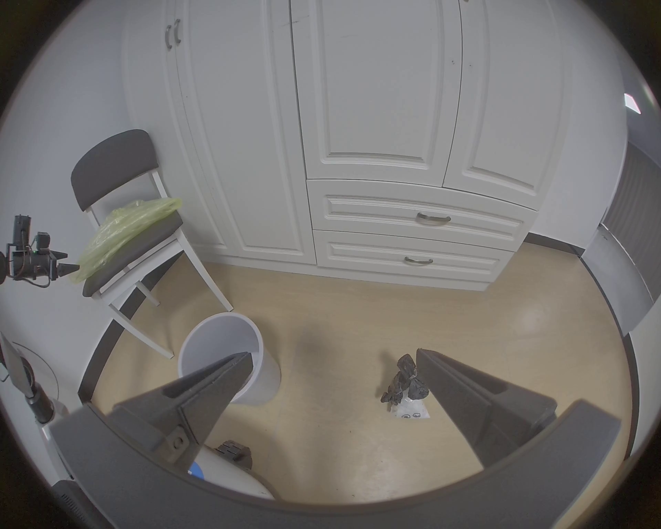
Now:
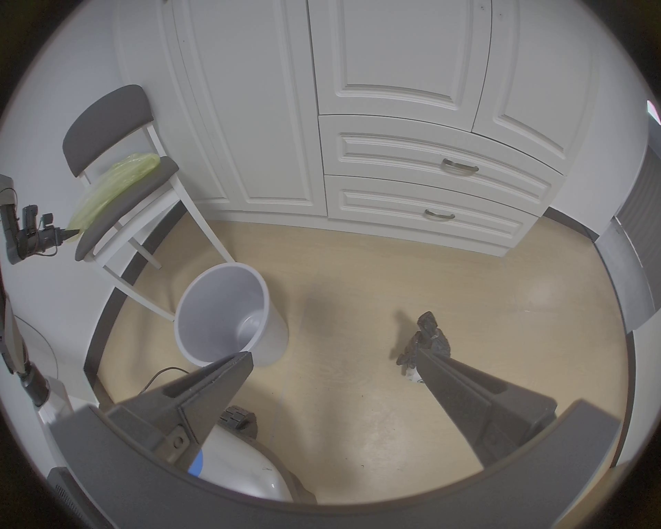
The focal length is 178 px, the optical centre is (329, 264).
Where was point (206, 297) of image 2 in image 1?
[205, 341]
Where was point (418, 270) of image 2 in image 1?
[401, 312]
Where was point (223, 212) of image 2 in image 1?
[220, 256]
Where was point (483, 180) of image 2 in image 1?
[456, 227]
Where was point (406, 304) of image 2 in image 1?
[390, 345]
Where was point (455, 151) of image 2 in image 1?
[428, 205]
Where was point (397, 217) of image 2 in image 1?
[379, 264]
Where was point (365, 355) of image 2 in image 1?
[352, 394]
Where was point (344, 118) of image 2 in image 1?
[328, 182]
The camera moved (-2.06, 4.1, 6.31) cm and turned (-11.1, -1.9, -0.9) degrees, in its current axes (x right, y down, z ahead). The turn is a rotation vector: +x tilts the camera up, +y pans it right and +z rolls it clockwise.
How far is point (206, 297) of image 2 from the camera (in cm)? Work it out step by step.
Match in image 1: (205, 341)
Lens distortion: too large to triangulate
Estimated depth ≈ 38.8 cm
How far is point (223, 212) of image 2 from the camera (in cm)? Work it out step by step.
Match in image 1: (220, 256)
Lens distortion: too large to triangulate
Estimated depth ≈ 79.4 cm
